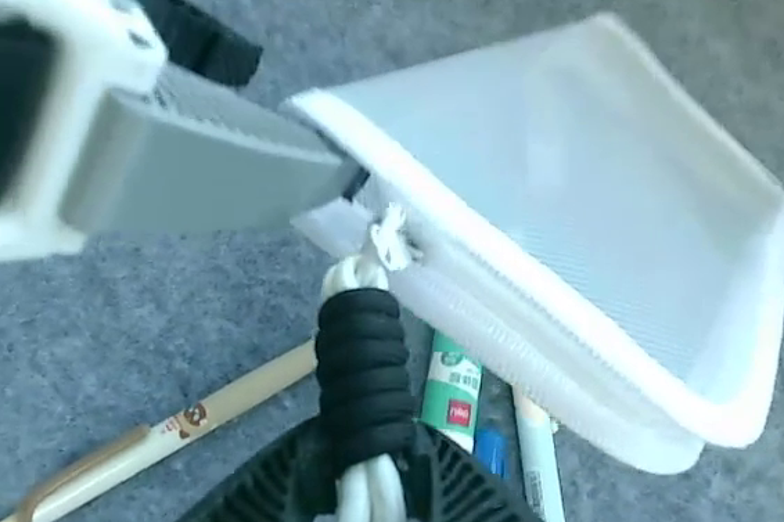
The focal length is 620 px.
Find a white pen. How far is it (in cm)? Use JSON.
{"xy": [538, 464], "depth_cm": 22.0}
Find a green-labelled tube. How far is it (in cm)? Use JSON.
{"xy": [455, 385], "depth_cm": 21.6}
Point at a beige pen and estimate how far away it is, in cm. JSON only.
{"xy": [155, 445], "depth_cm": 20.5}
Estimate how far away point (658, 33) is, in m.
0.321
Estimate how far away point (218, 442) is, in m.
0.217
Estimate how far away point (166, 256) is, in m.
0.241
